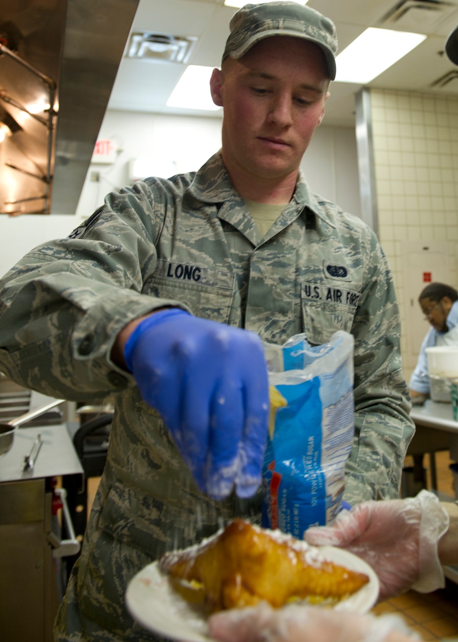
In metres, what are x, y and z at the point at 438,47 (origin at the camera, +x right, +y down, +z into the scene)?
(1.73, -2.25, 4.13)

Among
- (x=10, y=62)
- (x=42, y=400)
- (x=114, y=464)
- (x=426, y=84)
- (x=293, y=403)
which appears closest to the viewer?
(x=293, y=403)

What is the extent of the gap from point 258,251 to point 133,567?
68 centimetres

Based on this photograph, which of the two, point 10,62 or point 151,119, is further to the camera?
point 151,119

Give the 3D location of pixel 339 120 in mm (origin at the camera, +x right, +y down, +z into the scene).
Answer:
(1240, -2242, 5621)

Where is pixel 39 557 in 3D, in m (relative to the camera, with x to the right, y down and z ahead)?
(-0.66, 0.82, 1.74)

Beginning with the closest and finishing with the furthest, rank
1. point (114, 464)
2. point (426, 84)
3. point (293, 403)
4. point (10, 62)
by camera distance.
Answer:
point (293, 403) < point (114, 464) < point (10, 62) < point (426, 84)

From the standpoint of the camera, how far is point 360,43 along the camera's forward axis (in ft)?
13.3

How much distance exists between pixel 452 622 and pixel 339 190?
4519 mm

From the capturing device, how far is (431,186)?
500 cm

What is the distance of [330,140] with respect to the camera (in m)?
5.79

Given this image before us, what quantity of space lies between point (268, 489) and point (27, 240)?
477 cm

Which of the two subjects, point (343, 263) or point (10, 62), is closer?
point (343, 263)

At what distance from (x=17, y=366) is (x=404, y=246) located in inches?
182

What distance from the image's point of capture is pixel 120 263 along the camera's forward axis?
91 cm

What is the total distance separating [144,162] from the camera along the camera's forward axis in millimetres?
5227

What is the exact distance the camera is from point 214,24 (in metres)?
3.65

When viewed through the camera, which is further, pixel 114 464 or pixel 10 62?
pixel 10 62

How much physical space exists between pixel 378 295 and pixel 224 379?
0.78 metres

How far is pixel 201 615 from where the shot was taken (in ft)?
1.72

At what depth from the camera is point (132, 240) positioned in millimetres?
959

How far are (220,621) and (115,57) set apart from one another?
1467 millimetres

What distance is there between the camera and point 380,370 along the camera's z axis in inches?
44.6
